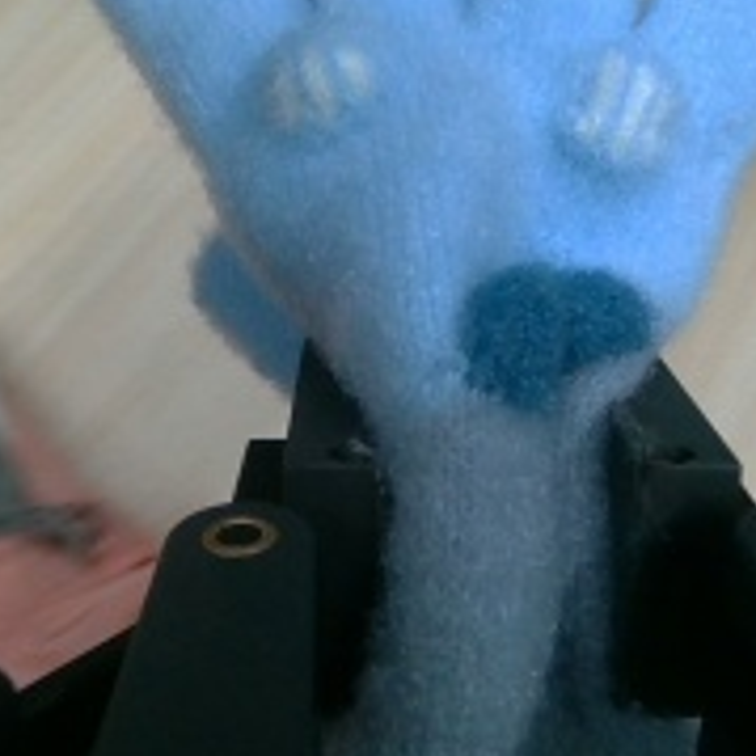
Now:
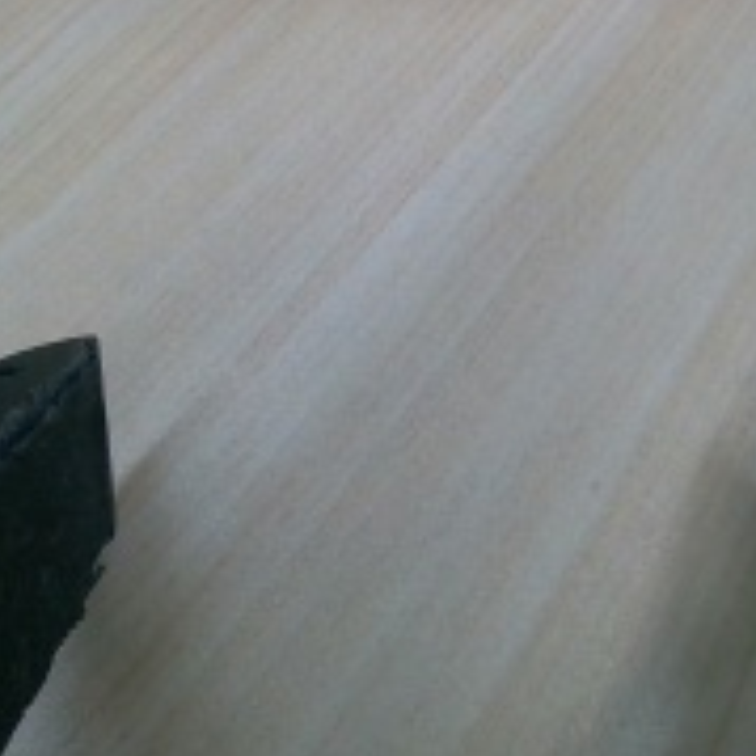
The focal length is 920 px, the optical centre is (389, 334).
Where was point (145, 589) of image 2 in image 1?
out of view
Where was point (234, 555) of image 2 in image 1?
out of view
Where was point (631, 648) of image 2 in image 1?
out of view
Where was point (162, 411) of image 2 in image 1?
out of view
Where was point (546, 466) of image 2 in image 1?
out of view
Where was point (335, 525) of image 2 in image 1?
out of view
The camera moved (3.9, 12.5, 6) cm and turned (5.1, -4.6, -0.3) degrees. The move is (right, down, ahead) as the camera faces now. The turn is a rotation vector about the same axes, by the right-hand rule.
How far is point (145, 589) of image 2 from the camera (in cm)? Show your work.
Same point in image 1: out of view, so can't triangulate
Depth ≈ 10.2 cm
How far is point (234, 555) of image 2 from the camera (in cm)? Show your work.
Same point in image 1: out of view, so can't triangulate
Depth ≈ 10.4 cm
